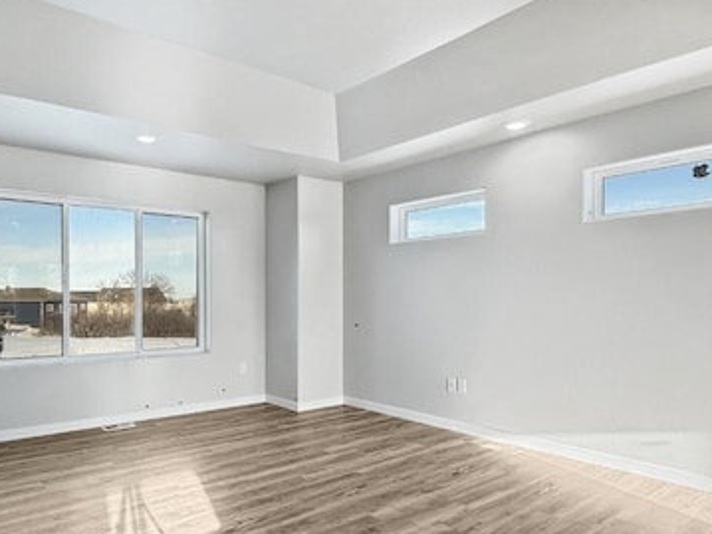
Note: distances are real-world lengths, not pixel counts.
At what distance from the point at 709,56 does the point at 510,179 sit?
5.12 ft

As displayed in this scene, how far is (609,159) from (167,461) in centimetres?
381

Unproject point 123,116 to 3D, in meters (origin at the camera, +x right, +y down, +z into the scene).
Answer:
(-1.61, -1.02, 3.58)

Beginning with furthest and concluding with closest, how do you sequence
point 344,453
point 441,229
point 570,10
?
1. point 441,229
2. point 344,453
3. point 570,10

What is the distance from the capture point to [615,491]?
3.40 meters

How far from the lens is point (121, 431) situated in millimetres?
4335

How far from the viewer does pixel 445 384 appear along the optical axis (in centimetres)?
492

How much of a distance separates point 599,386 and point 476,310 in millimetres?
1135

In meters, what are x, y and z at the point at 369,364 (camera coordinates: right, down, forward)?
(0.11, 1.06, 5.59)

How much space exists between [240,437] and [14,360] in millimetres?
2034

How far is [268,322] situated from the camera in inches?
228

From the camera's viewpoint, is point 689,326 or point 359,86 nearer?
point 689,326

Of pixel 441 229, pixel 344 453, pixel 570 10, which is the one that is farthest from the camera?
pixel 441 229

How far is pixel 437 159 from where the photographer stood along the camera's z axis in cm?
512

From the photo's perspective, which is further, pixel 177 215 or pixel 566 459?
pixel 177 215

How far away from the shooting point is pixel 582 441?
4.03 metres

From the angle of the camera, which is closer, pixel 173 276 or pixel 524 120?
pixel 524 120

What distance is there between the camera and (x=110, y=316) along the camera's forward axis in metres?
4.75

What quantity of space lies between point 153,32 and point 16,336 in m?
2.75

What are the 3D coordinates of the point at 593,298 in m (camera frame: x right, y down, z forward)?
(1.68, 0.26, 4.06)

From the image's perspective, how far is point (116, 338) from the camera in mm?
4784

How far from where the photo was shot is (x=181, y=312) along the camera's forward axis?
5.29 m

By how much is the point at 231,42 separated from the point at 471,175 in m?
2.33
